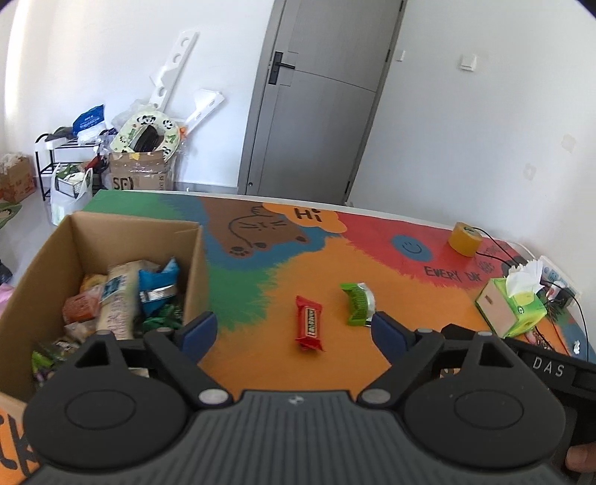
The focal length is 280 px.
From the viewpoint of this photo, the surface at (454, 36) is 35.6 in away.
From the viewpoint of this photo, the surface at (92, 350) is 2.9 in away.
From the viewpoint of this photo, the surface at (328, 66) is 59.9 in away.
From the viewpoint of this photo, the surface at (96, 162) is 54.4 in away.
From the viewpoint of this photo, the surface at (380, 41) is 56.4 in away.
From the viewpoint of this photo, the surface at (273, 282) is 14.2 in away.
